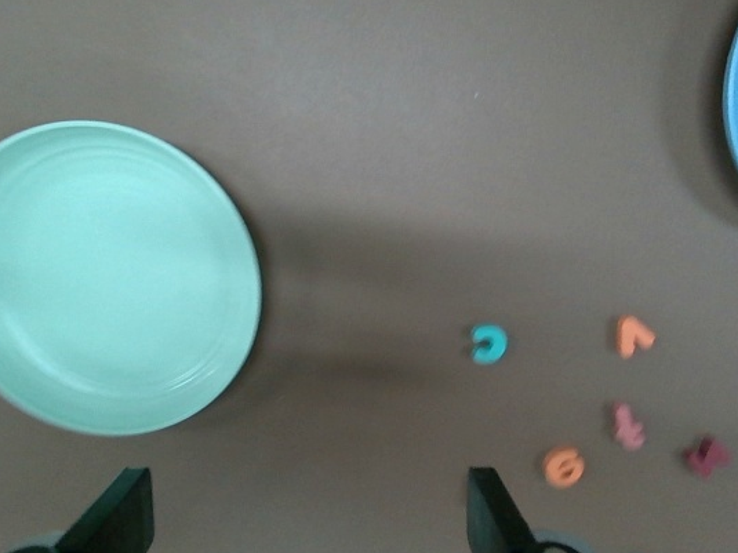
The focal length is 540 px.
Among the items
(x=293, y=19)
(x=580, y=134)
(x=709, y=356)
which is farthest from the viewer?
(x=709, y=356)

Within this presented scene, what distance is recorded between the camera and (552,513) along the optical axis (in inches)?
15.49

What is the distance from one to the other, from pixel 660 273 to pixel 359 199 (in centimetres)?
20.3

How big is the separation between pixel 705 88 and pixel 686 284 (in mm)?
122

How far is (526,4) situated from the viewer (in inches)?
12.44

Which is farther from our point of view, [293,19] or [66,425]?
[66,425]

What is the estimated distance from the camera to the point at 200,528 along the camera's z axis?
385 millimetres

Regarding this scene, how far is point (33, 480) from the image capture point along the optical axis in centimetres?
37.2

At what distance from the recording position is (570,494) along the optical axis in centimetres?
39.1

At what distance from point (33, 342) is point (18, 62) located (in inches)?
6.93

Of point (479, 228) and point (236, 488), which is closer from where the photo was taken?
point (479, 228)

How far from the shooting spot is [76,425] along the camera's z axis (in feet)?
1.112

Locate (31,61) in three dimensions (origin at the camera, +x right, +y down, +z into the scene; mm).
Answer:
(-204, -130, 311)

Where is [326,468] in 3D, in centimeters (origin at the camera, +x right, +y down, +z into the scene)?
(-3.1, 13.6, 37.8)

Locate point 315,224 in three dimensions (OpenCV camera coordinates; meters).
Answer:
(-0.034, -0.033, 0.340)

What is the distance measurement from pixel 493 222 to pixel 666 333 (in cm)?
14.2

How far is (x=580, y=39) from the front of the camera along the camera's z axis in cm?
32.1

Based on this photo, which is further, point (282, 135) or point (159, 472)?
point (159, 472)

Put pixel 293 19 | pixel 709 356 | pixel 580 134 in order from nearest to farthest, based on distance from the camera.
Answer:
pixel 293 19
pixel 580 134
pixel 709 356

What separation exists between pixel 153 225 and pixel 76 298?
7.2cm

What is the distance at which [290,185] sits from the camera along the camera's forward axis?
1.094ft

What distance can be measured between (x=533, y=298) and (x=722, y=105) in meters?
0.162

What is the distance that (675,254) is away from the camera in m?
0.353
